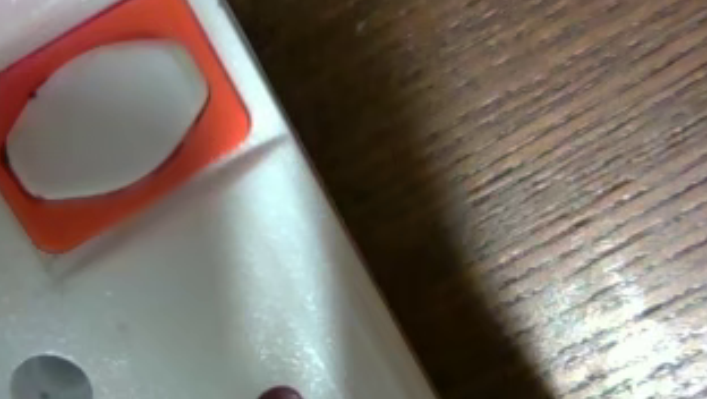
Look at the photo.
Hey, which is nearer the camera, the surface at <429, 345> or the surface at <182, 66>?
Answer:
the surface at <182, 66>
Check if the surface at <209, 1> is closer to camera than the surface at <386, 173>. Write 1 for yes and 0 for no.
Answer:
1
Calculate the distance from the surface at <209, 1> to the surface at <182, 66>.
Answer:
0.6 centimeters
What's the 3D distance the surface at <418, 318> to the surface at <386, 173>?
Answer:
1.9 centimeters
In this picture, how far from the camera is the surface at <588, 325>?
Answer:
9.9 centimeters
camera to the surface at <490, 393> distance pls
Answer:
9.9 centimeters
